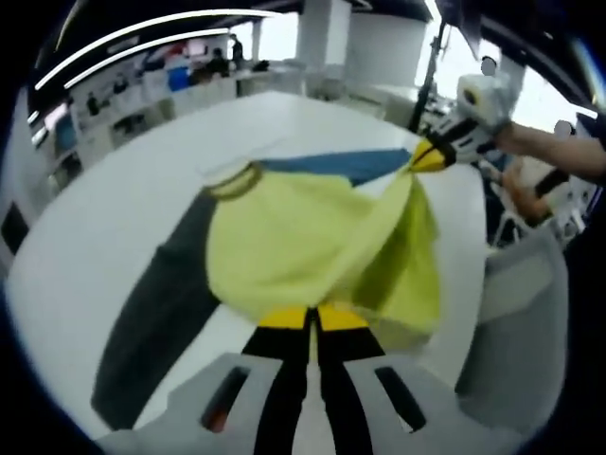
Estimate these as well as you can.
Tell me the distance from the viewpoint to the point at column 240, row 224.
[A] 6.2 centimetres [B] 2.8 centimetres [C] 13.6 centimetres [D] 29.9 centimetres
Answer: D
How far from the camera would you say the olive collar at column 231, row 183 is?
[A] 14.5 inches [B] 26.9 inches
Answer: A
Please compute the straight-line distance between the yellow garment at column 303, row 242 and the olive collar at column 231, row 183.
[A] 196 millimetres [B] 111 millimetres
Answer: A
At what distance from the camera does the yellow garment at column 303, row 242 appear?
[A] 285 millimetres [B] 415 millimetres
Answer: A
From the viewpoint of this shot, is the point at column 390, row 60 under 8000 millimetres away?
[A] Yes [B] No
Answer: A
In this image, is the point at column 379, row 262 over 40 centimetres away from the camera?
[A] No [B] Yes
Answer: A
